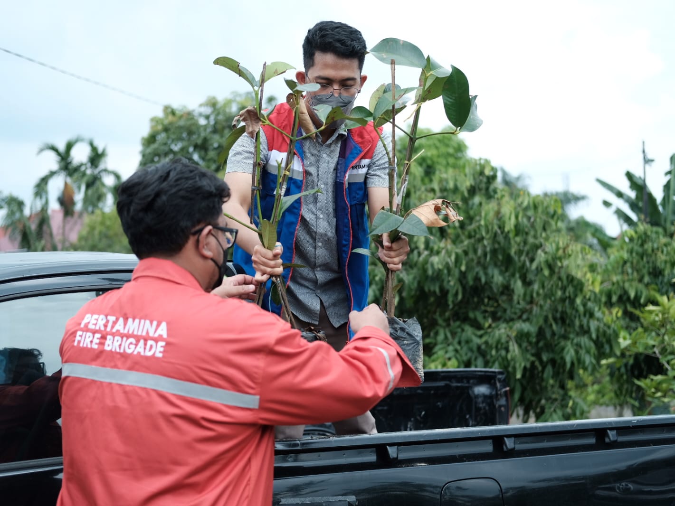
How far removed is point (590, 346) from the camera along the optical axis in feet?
17.9

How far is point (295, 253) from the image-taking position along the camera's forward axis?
101 inches

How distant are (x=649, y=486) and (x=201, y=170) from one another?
1.59m

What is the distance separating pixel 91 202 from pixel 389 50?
93.6 ft

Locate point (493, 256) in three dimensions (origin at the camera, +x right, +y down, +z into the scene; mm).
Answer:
(1216, 28, 5583)

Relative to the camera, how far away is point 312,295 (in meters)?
2.56

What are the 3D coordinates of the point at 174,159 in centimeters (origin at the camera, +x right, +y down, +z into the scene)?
(-37, -21, 163)

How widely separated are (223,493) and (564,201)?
3043 cm

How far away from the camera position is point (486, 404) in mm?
3736

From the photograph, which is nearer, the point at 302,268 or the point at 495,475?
the point at 495,475

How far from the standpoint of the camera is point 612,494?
2.07 metres

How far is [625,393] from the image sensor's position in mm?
6676

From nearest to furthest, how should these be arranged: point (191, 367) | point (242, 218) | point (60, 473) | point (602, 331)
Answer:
point (191, 367) < point (60, 473) < point (242, 218) < point (602, 331)

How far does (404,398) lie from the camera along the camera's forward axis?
145 inches

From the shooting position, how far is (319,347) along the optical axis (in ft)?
5.01

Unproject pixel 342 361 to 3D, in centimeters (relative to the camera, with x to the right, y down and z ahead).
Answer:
(1, 23, 154)

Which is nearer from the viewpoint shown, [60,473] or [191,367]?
[191,367]

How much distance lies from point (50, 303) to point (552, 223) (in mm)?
4380

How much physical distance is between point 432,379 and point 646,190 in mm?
12259

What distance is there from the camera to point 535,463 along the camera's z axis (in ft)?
6.65

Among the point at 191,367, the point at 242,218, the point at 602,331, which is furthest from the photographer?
the point at 602,331

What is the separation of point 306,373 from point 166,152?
75.1 ft
